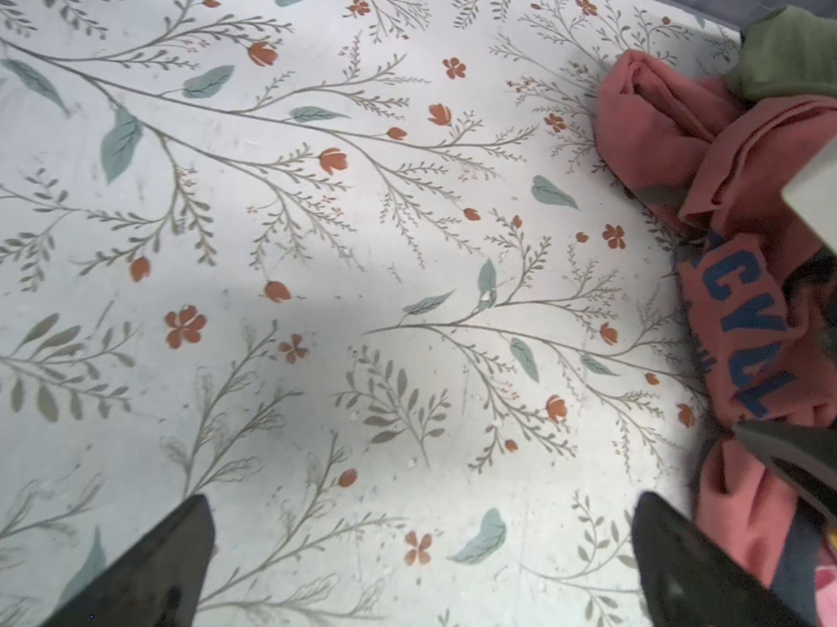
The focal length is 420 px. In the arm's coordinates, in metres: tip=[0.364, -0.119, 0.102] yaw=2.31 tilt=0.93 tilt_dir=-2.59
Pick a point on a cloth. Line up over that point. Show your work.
Cloth: pixel (804, 53)
Going straight down, the gripper lands at: (363, 507)
Error right in the picture ≈ 0.233 m
Error up in the picture ≈ 0.220 m
Picture right, in the arm's axes = (cos(yaw), sin(yaw)) = (cos(2.31), sin(2.31)) = (-0.674, 0.739)
Picture up, in the arm's axes = (-sin(yaw), cos(yaw)) = (-0.739, -0.674)
Move = error right × picture right + error up × picture up = 0.233 × (-0.674, 0.739) + 0.220 × (-0.739, -0.674) = (-0.320, 0.024) m
Goal = tip + move = (0.364, -0.119) + (-0.320, 0.024) = (0.044, -0.095) m
Distance to move = √((-0.320)² + 0.024²) = 0.321 m
Lined up before the move (within 0.02 m)? 0.321 ≥ 0.02, so no
